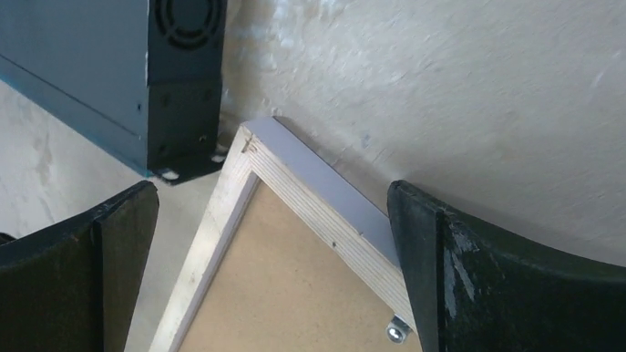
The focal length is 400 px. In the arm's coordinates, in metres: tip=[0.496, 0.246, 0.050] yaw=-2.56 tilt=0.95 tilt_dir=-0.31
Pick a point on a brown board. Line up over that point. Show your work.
Brown board: at (290, 308)
Where the gripper would land: (294, 179)
Error right in the picture ≈ -0.013 m
Error up in the picture ≈ -0.071 m
Picture right, in the arm's axes = (cos(yaw), sin(yaw)) = (cos(-2.56), sin(-2.56)) = (-0.836, -0.549)
Picture up, in the arm's axes = (-sin(yaw), cos(yaw)) = (0.549, -0.836)
Move = error right × picture right + error up × picture up = -0.013 × (-0.836, -0.549) + (-0.071) × (0.549, -0.836) = (-0.028, 0.066) m
Target = tip + move = (0.496, 0.246) + (-0.028, 0.066) = (0.468, 0.312) m
Length of the move = √((-0.028)² + 0.066²) = 0.072 m
Lined up already (within 0.02 m)? 0.072 ≥ 0.02, so no
